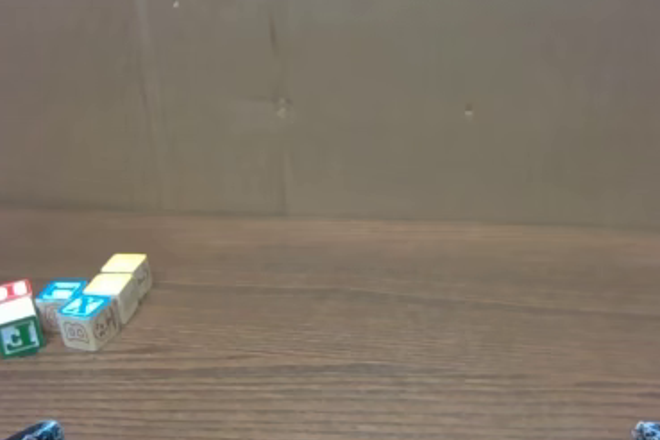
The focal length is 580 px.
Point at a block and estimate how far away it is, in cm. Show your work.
Position in the image: (86, 317)
Opposite edges: (80, 296), (95, 350)
Size in the image = sqrt((95 - 80)^2 + (350 - 296)^2) = 56 px
Physical size: about 4.2 cm
Depth = focal length * physical size / size in the image = 580 * 4.2 / 56 = 43.5 cm
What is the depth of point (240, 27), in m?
0.57
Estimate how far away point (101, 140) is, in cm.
64.9
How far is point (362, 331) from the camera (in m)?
0.45
